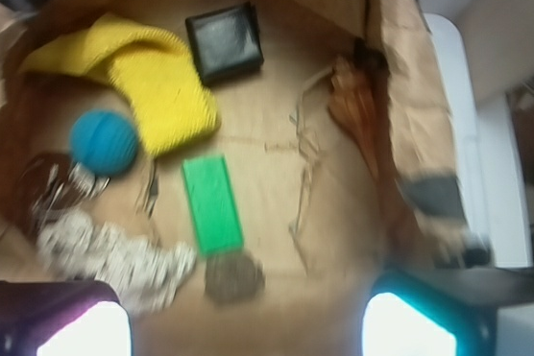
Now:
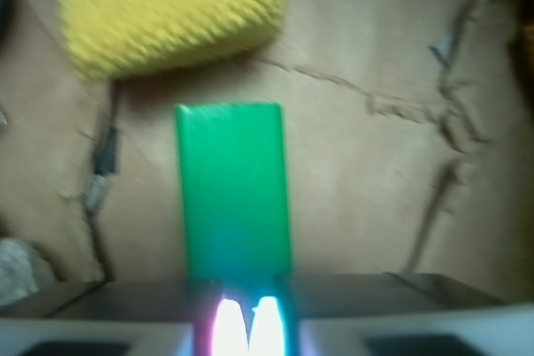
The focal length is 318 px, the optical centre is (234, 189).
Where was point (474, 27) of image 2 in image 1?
[308, 103]
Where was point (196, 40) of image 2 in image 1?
[185, 139]
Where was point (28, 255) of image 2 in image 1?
[125, 234]
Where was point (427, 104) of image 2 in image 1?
[291, 141]
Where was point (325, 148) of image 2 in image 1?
[248, 169]
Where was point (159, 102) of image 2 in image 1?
[173, 161]
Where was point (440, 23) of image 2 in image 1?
[292, 105]
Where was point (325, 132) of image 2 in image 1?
[247, 162]
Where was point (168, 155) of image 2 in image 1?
[180, 183]
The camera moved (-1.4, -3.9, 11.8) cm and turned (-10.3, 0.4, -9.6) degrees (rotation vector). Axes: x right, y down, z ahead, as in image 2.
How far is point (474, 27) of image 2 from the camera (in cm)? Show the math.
Same point in image 1: (308, 103)
Lens distortion: too large to triangulate
Depth ≈ 9.6 cm
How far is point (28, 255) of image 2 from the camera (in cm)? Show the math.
Same point in image 1: (125, 234)
Lens distortion: too large to triangulate
Depth ≈ 8.8 cm
